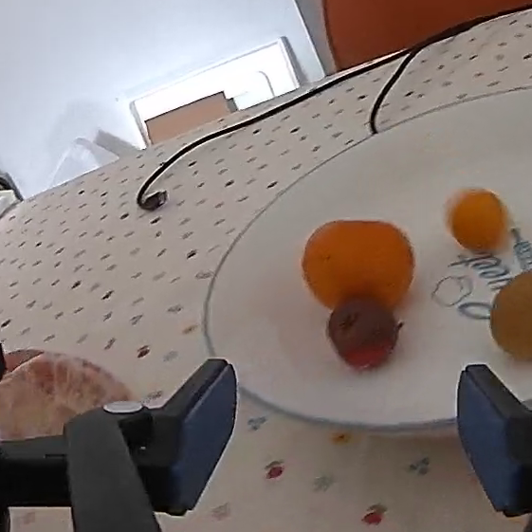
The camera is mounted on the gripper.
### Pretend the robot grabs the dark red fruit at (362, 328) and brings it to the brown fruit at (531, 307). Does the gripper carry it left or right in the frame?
right

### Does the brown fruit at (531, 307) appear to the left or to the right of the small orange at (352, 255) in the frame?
right

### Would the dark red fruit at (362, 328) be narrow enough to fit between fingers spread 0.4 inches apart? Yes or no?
No.

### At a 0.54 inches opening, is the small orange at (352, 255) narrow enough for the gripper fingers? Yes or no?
No.

